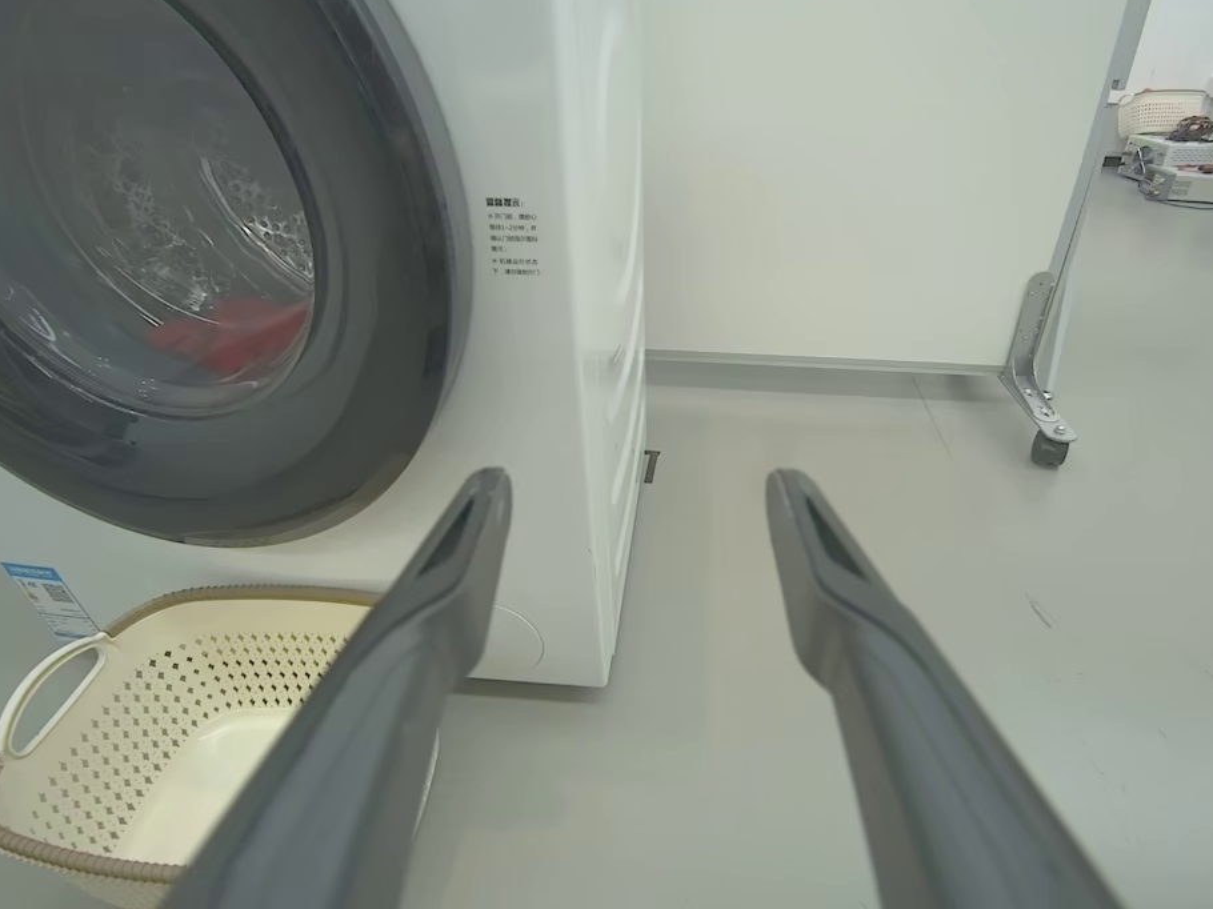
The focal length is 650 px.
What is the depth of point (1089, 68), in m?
0.803
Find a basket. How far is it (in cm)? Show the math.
Position in the image: (100, 800)
Edges: (39, 863), (237, 587)
Size in pixels = √((237 - 39)² + (863 - 587)²) = 340 px
True size ≈ 23.7 cm
Distance = focal length · true size / size in pixels = 650 · 23.7 / 340 = 45.3 cm
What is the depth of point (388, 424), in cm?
41.8
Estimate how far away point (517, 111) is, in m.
0.347
